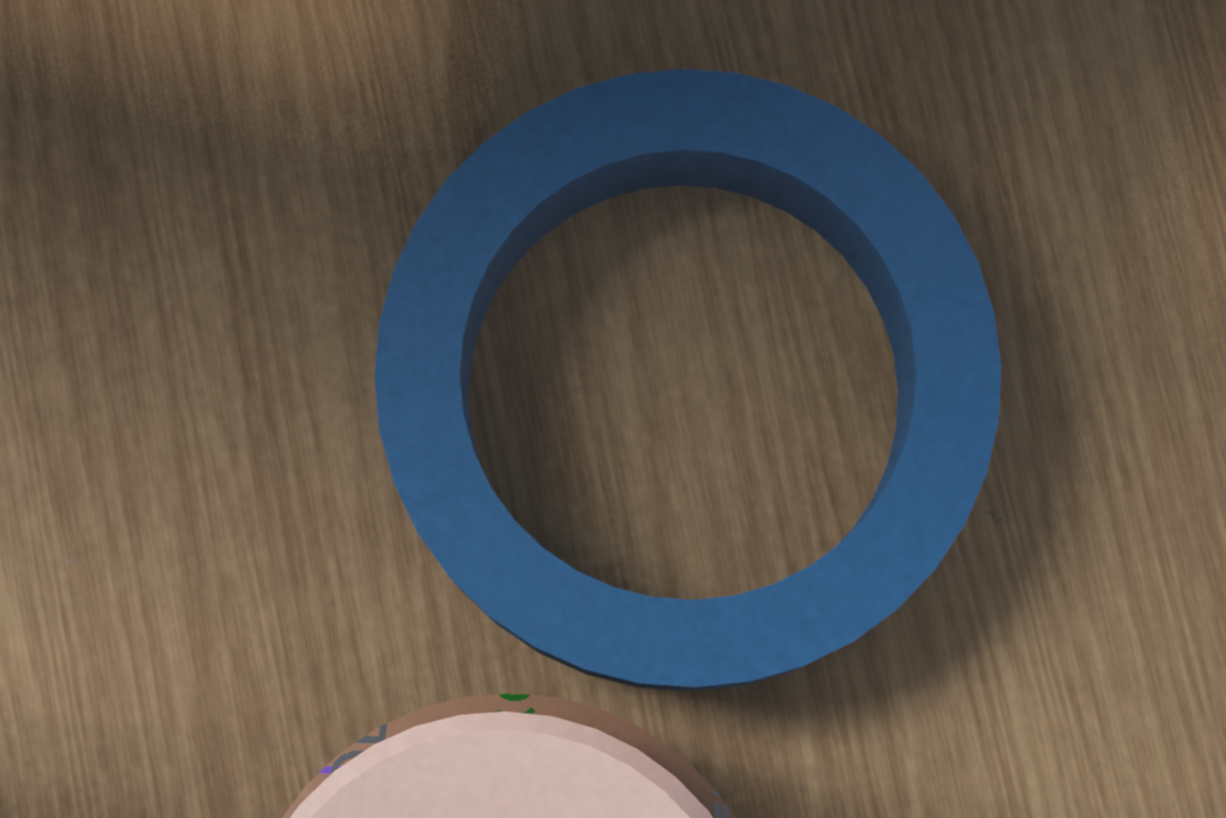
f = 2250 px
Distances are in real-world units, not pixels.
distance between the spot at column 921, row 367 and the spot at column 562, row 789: 148 mm
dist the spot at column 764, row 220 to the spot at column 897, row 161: 32 mm
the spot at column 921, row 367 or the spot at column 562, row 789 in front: The spot at column 562, row 789
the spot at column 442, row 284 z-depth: 376 mm
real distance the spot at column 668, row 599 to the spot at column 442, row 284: 65 mm
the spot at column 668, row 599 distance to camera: 368 mm
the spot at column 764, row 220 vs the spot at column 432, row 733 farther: The spot at column 764, row 220
